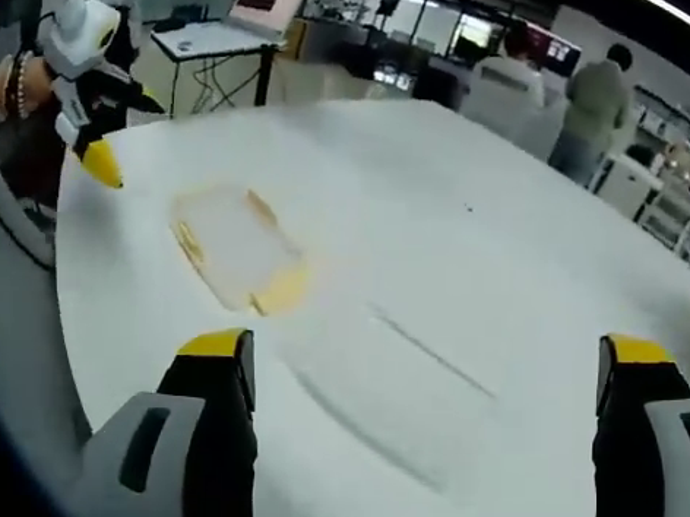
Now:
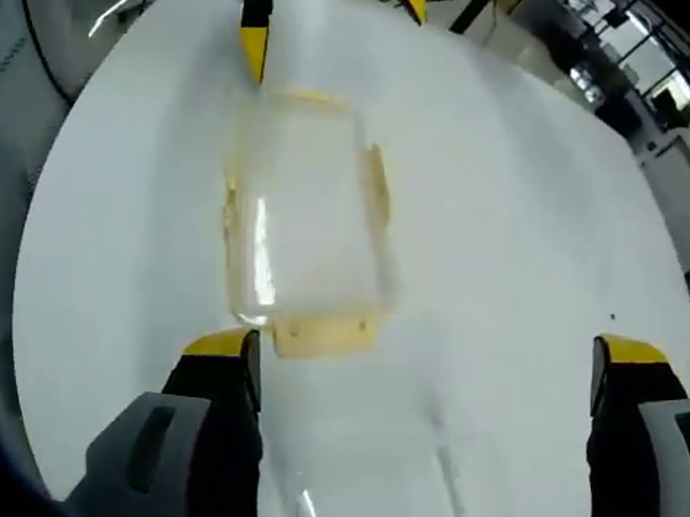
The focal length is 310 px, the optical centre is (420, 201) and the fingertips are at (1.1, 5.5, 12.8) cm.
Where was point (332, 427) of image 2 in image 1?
[303, 333]
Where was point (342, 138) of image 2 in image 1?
[229, 200]
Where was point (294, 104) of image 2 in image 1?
[187, 200]
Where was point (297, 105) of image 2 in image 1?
[189, 200]
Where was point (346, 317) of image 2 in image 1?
[282, 280]
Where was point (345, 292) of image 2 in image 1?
[276, 268]
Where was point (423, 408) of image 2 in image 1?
[358, 303]
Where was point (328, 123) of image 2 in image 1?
[214, 199]
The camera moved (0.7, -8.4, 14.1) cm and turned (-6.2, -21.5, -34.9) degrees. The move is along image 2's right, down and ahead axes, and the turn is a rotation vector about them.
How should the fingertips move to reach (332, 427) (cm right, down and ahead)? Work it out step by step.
In image 1: (303, 333)
Lens distortion: too large to triangulate
Estimated depth ~ 13.7 cm
Right of the camera ~ -5.0 cm
Down from the camera ~ 12.9 cm
Offset = (right, down, depth) - fingertips = (-5.0, 12.9, 13.7) - (1.1, 5.5, 12.8) = (-6.1, 7.4, 0.9) cm
Would the fingertips close on that exact spot? no
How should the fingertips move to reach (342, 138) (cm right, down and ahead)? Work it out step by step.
In image 1: (229, 200)
Lens distortion: too large to triangulate
Estimated depth ~ 24.7 cm
Right of the camera ~ -6.4 cm
Down from the camera ~ -5.3 cm
Offset = (right, down, depth) - fingertips = (-6.4, -5.3, 24.7) - (1.1, 5.5, 12.8) = (-7.5, -10.8, 11.9) cm
Would the fingertips close on that exact spot? no
